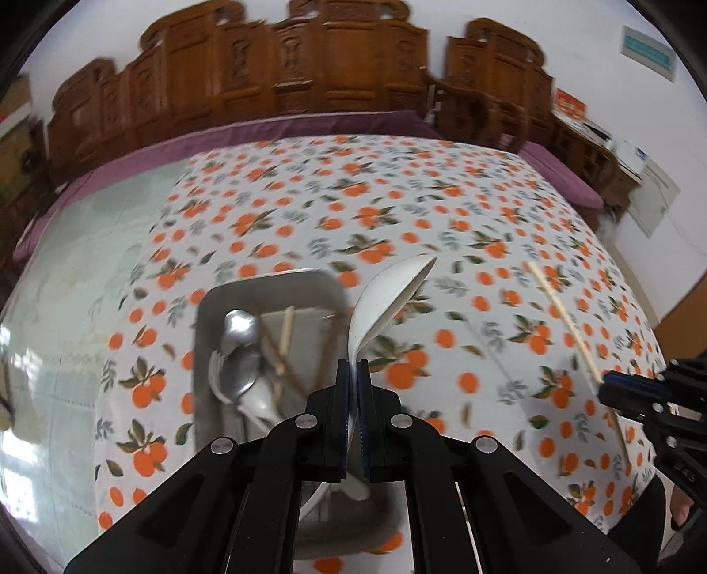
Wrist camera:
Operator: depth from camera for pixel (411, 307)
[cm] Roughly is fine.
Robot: 27
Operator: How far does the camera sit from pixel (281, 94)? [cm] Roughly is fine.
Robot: 87
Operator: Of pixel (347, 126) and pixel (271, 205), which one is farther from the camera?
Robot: pixel (347, 126)
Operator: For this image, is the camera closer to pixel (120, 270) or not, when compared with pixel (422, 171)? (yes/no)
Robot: Yes.
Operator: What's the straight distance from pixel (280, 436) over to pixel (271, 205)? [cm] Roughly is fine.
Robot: 35
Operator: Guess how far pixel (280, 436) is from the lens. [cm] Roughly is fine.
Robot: 7
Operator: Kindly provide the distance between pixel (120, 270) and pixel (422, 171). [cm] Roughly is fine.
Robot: 53
